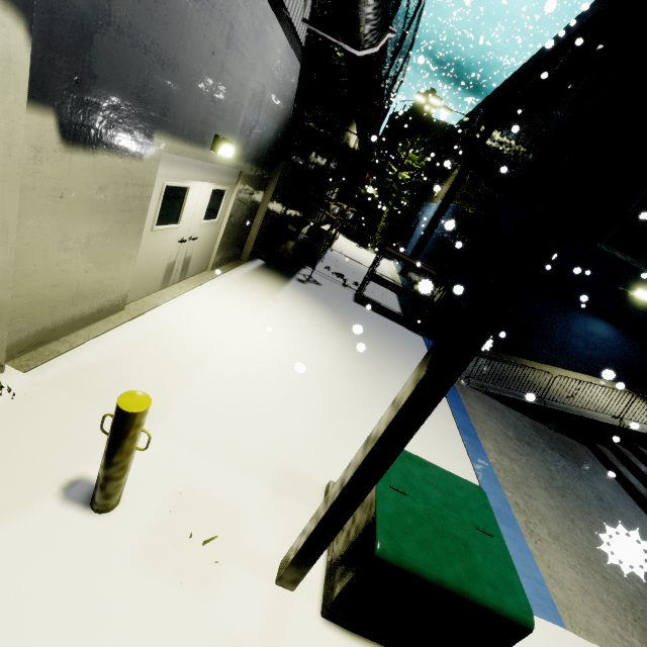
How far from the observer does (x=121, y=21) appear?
2.94 meters

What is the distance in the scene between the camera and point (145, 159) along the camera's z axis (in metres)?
4.05

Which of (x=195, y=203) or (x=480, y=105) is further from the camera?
(x=480, y=105)

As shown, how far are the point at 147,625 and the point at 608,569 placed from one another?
6.66 meters

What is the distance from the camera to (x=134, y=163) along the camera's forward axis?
3.92 metres

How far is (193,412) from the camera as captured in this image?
4.13 meters

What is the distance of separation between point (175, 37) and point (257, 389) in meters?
4.50

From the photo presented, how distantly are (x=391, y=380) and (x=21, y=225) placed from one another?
6.63 metres

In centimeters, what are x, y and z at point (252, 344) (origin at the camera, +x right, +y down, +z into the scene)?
(-135, 39, 612)

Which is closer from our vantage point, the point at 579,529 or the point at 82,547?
the point at 82,547

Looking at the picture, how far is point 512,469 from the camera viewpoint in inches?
253

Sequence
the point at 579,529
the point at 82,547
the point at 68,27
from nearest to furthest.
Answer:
the point at 82,547 < the point at 68,27 < the point at 579,529

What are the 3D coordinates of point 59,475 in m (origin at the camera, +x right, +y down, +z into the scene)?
(-2.23, 1.28, 2.73)

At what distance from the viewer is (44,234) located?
3225mm

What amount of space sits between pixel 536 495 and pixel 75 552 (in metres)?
6.99

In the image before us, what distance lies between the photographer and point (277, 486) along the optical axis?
3.75 meters

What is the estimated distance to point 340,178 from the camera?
2336cm

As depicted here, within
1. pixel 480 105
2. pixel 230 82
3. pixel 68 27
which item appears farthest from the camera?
pixel 480 105

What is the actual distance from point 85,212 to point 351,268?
13408mm

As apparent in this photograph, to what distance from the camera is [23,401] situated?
3125 millimetres

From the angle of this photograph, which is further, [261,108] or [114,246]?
[261,108]

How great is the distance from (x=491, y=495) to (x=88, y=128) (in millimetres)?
7323

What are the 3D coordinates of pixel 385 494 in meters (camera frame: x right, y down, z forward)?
(0.55, 1.50, 2.84)
